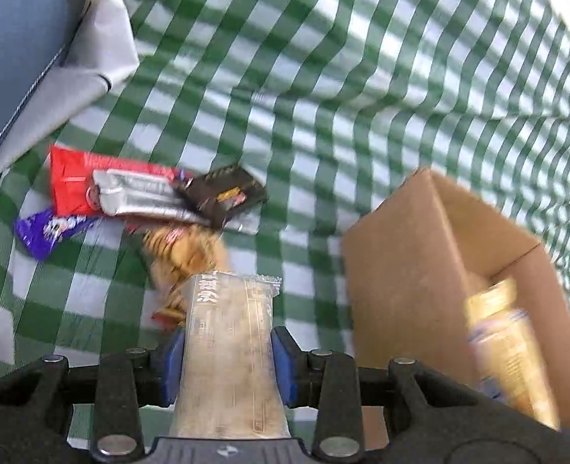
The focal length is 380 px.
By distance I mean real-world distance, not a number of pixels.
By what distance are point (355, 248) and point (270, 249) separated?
0.308 ft

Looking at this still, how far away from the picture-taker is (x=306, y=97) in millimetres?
499

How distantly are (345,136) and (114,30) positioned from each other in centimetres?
34.5

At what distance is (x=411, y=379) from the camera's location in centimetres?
8.4

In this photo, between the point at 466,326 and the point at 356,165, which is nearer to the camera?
the point at 466,326

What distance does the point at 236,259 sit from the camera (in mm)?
331

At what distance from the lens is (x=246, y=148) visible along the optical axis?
415 mm

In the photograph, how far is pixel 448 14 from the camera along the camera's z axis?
470mm

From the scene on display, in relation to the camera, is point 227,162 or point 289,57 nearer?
point 227,162

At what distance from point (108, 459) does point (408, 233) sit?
31.1 centimetres

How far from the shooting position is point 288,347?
11.7cm

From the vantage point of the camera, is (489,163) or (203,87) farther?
(489,163)

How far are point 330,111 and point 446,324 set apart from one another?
368 mm

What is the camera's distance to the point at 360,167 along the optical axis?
50.7 centimetres

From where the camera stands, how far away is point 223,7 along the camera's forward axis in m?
0.403

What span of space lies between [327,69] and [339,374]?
46.8cm

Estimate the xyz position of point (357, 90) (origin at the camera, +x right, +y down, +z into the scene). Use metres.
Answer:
(0.106, -0.196, 0.499)

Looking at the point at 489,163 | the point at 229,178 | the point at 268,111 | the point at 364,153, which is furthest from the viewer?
the point at 489,163

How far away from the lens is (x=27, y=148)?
0.244 metres

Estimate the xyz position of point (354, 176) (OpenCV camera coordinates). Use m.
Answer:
(0.092, -0.072, 0.491)

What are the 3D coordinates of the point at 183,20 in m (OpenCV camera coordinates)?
(-0.118, -0.267, 0.410)

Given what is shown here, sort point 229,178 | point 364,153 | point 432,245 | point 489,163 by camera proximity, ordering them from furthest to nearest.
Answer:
1. point 489,163
2. point 364,153
3. point 229,178
4. point 432,245

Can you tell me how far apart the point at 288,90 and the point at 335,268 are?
9.81 inches
